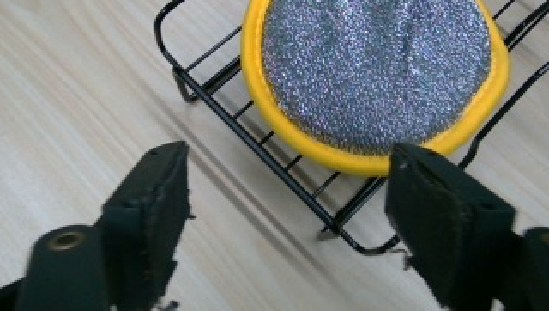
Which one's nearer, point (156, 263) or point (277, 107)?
Point (156, 263)
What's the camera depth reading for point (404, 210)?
~3.6 inches
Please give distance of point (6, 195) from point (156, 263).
~6.8 inches
